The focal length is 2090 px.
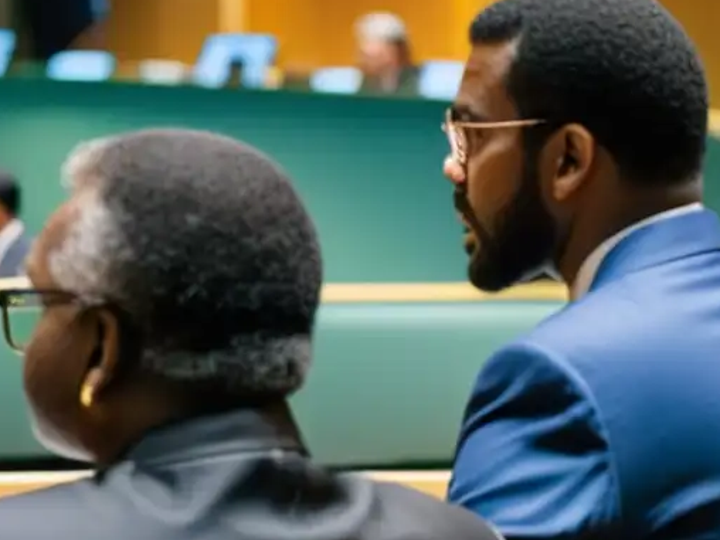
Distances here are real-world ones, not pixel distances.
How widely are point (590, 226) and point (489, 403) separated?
0.72ft

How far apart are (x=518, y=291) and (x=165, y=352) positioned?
7.88 feet

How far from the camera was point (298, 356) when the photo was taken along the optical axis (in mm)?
1399

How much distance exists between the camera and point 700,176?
182 cm

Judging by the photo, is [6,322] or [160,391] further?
[6,322]

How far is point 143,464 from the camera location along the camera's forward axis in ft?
4.47

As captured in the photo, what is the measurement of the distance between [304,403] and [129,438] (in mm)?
2091

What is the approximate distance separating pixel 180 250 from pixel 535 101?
1.77 feet

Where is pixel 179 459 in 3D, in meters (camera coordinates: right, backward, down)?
(-0.12, -1.36, 0.12)

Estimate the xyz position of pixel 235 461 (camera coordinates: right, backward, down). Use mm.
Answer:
(-79, -1346, 123)

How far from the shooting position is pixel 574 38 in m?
1.79

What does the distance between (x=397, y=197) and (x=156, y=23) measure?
26.1 ft

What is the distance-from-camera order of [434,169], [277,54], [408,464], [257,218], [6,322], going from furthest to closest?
[277,54]
[434,169]
[408,464]
[6,322]
[257,218]

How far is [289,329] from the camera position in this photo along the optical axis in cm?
140

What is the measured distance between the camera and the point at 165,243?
4.48 feet

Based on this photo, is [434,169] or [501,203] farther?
[434,169]

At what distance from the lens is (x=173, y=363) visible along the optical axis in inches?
54.1

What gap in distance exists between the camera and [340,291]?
377 centimetres

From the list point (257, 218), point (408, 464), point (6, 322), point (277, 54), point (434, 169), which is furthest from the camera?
point (277, 54)

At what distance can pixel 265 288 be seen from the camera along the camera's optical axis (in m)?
1.37

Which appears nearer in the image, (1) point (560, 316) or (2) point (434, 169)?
(1) point (560, 316)

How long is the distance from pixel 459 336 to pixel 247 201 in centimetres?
218

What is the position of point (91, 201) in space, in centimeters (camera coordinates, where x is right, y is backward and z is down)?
(-18, -139, -5)
